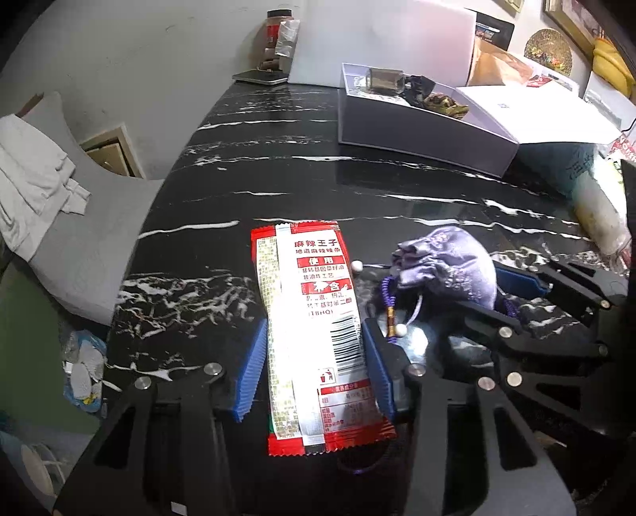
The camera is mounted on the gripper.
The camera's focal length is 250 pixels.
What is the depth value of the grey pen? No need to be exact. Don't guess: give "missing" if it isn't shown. missing
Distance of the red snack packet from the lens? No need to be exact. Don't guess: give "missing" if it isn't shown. Estimated at 5 in.
